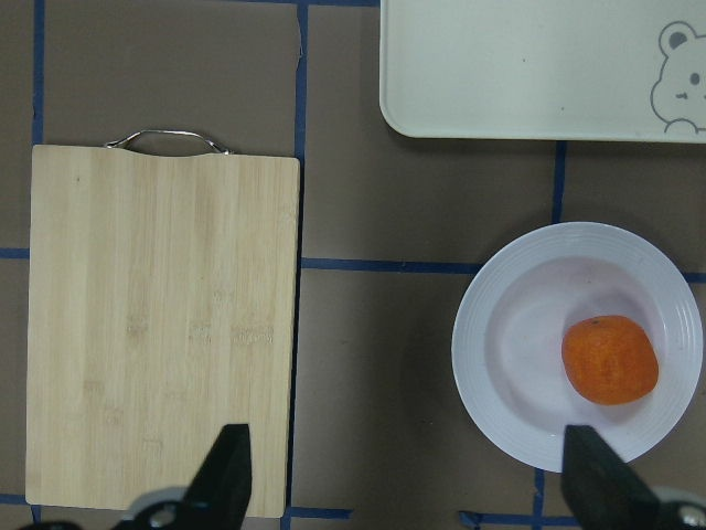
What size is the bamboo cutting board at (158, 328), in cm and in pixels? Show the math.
True size ~ 30.9 cm
Opposite edges: (151, 489), (167, 156)
Size in pixels = sqrt((167 - 151)**2 + (489 - 156)**2) = 333 px
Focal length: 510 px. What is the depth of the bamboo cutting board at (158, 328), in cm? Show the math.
Depth = focal length * true size / size in pixels = 510 * 30.9 / 333 = 47.3 cm
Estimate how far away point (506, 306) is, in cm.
46.2
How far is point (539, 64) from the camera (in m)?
0.465
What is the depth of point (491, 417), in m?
0.456
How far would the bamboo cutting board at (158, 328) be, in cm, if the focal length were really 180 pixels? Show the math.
Depth = focal length * true size / size in pixels = 180 * 30.9 / 333 = 16.7 cm
